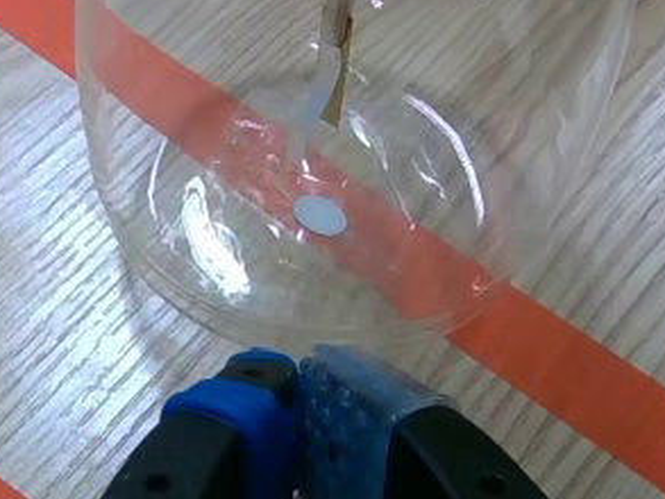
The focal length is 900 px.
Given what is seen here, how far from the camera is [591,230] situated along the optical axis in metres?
0.206

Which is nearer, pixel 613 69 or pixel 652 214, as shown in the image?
pixel 652 214

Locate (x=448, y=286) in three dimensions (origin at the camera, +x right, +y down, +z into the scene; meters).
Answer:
(0.024, 0.008, 0.195)

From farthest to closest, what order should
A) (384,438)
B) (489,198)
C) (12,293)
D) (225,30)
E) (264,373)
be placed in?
(225,30)
(489,198)
(12,293)
(264,373)
(384,438)

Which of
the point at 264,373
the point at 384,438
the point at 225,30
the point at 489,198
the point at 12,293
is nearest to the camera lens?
the point at 384,438

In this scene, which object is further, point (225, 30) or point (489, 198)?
point (225, 30)

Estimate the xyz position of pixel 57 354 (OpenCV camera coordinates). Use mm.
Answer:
(-57, 22, 178)

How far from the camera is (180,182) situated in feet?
0.669

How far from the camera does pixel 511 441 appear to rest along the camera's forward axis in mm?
176

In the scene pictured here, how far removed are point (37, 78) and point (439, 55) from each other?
0.099 metres

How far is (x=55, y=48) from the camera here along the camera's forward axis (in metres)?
0.225

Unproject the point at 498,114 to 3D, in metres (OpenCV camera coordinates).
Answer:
(0.038, -0.031, 0.222)

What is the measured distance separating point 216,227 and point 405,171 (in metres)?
0.046

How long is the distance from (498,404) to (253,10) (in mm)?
120

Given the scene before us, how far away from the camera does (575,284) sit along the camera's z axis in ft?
0.649

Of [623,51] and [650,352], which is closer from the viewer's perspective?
[650,352]

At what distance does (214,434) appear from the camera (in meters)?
0.117

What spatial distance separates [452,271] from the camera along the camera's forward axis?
7.75 inches

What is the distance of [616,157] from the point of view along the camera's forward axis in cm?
21.8

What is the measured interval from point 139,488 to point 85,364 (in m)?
0.079

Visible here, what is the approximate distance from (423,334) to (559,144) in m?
0.062

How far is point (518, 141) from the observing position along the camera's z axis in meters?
0.218

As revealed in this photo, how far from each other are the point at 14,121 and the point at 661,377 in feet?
0.508
